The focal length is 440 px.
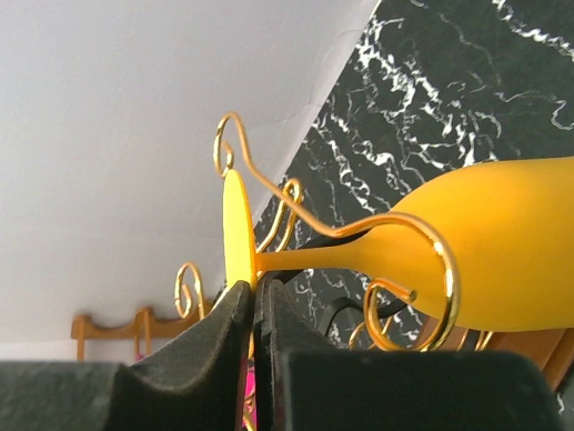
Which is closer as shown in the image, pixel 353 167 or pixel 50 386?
pixel 50 386

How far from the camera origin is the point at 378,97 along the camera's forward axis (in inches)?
22.86

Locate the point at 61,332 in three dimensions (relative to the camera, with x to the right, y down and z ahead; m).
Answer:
(-0.537, 0.279, 1.013)

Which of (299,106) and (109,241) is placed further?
(109,241)

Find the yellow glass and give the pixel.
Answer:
(512, 256)

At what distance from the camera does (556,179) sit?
0.188 meters

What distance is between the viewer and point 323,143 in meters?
0.681

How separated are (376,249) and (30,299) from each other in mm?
939

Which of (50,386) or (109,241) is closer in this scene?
(50,386)

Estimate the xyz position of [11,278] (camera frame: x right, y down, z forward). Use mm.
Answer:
(-544, 124, 841)

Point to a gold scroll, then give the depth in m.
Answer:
(428, 258), 0.171 m

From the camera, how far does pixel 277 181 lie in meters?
0.799

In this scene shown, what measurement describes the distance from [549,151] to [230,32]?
1.384 ft

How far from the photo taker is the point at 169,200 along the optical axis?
0.795 meters

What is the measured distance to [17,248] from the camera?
788 millimetres

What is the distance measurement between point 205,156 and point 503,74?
0.469 metres

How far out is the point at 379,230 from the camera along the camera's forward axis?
0.183m

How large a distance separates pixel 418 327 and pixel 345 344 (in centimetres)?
13.7

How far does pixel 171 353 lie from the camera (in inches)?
3.18
